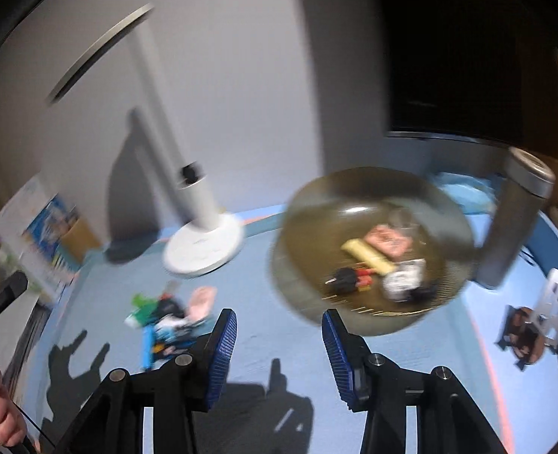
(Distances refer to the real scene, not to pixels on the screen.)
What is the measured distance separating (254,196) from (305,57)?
29.3 centimetres

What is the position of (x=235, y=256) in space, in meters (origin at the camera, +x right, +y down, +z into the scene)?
(-0.073, 0.049, 0.382)

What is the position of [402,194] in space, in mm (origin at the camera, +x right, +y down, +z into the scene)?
(214, -61, 361)

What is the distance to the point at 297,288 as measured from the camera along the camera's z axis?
31.1 centimetres

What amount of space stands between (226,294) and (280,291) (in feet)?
0.266

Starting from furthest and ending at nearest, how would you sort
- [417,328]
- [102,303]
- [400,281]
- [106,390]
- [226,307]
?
[102,303] → [226,307] → [400,281] → [417,328] → [106,390]

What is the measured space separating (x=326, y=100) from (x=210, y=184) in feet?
0.914

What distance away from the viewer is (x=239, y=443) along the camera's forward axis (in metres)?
0.158

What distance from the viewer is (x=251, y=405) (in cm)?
19.4

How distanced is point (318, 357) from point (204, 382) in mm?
204

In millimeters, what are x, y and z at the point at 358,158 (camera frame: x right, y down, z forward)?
(156, -139, 428)

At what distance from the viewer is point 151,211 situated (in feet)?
1.605

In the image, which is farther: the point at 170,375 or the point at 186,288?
the point at 186,288

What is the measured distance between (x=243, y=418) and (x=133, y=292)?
0.306m

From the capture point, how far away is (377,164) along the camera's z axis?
0.434 m

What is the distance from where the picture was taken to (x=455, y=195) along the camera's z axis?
1.188ft

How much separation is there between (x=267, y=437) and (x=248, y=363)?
0.094 m

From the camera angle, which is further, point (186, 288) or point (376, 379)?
point (186, 288)

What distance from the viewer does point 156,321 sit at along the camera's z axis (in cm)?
27.5

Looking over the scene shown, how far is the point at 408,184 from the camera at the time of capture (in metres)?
0.350

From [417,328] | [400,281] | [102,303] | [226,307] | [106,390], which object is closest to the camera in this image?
[106,390]

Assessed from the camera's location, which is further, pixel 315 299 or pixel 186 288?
pixel 186 288

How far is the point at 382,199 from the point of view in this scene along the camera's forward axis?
1.237ft
